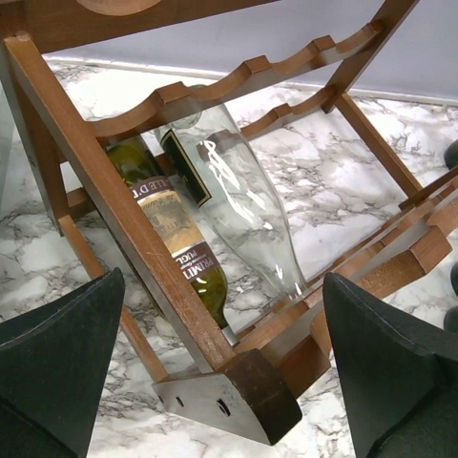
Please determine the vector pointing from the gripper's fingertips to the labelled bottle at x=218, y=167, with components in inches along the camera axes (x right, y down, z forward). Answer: [-0.6, -3.4, 9.2]
